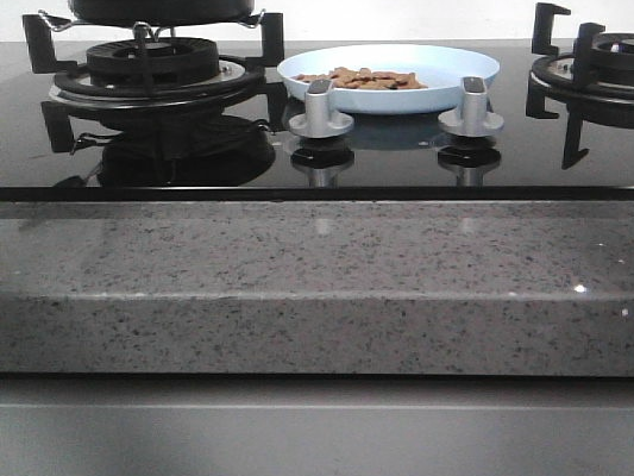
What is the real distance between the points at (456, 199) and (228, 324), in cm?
13.5
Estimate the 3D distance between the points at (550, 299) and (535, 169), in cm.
63.8
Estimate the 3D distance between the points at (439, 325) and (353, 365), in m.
0.041
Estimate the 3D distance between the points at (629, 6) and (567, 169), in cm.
23.1
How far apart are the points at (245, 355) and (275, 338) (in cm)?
1.6
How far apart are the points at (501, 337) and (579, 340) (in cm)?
3.2
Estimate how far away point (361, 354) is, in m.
0.245
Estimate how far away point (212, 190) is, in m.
0.316
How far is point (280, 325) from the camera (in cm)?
24.0
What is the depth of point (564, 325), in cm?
23.8
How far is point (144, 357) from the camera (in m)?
0.248
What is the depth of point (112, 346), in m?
0.246
